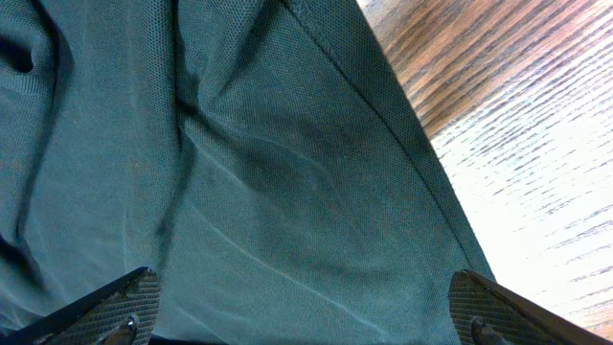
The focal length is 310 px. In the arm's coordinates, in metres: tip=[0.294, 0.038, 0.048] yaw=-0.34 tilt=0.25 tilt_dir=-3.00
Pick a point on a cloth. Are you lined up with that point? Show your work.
Cloth: pixel (217, 157)
Where the gripper would land: (332, 183)
Offset right in the picture: about -0.054 m
Offset up in the picture: about 0.009 m
Picture right, in the arm's axes = (cos(yaw), sin(yaw)) = (cos(-0.34), sin(-0.34)) = (0.943, -0.333)
Picture up, in the arm's axes = (-sin(yaw), cos(yaw)) = (0.333, 0.943)
Move = offset right * picture right + offset up * picture up = -0.054 * (0.943, -0.333) + 0.009 * (0.333, 0.943) = (-0.048, 0.026) m
New position = tip + move = (0.294, 0.038) + (-0.048, 0.026) = (0.246, 0.064) m
Length of the move = sqrt((-0.048)^2 + 0.026^2) = 0.055 m
Lined up (within 0.02 m)? 0.055 >= 0.02, so no
